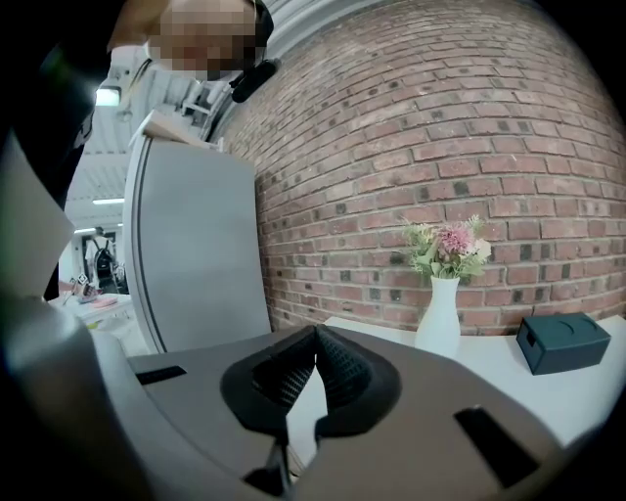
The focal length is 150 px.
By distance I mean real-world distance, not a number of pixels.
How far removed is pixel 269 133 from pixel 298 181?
1.453 ft

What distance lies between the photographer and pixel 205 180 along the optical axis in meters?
0.51

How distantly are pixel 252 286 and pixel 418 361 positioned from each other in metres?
0.74

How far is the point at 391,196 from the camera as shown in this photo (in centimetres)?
40.7

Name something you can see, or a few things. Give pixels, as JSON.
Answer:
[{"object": "brick wall", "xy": [470, 127]}]

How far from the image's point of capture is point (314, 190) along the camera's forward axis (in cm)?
57.0

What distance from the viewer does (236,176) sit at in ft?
2.03

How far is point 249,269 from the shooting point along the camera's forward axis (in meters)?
0.68

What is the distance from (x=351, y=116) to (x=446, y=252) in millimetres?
561

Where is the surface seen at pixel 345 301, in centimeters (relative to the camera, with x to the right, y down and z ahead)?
(11.2, 19.3, 53.6)

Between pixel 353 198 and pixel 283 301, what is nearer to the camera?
pixel 353 198

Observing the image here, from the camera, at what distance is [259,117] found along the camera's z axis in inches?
30.42

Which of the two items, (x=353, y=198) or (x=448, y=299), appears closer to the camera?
(x=448, y=299)

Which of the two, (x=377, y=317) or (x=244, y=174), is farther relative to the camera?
(x=244, y=174)

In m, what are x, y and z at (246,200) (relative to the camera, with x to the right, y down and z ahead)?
(-0.340, -0.250, 0.670)

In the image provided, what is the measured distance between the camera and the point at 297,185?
621mm

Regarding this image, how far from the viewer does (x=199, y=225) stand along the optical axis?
0.50 metres

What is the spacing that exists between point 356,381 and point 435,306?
0.32 m
